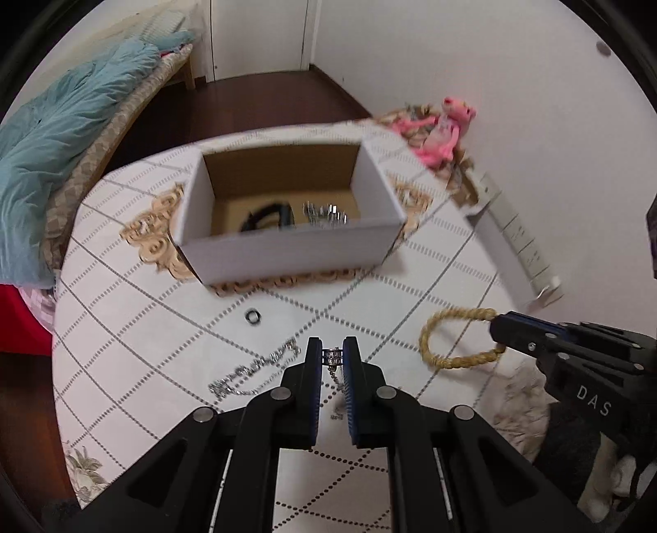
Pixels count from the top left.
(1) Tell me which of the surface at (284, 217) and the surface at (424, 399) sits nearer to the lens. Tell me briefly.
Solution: The surface at (424, 399) sits closer.
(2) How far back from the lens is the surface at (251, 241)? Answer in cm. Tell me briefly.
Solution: About 17.1 cm from the camera.
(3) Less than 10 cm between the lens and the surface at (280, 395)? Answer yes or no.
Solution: yes
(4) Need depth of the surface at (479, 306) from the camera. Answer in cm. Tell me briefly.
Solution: About 24.4 cm.
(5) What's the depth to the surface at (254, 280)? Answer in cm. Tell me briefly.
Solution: Close to 22.5 cm.
